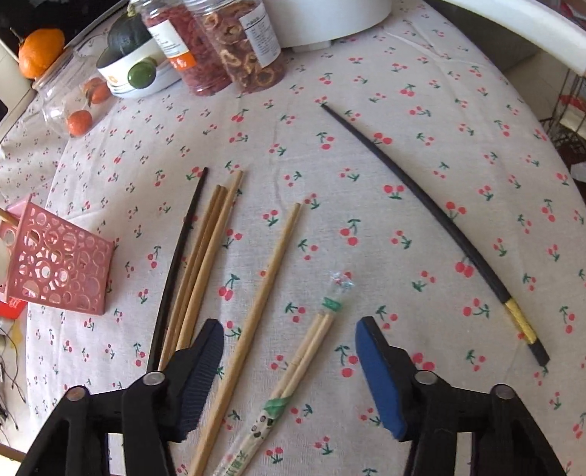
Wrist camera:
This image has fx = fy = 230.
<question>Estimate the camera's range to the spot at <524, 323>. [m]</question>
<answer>0.116</answer>
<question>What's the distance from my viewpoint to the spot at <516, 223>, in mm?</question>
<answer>142</answer>
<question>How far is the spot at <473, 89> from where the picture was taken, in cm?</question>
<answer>18.8</answer>
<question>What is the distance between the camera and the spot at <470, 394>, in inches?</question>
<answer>2.5</answer>
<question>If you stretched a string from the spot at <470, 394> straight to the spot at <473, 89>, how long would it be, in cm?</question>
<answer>24.8</answer>
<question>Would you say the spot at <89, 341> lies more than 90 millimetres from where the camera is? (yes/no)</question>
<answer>yes</answer>
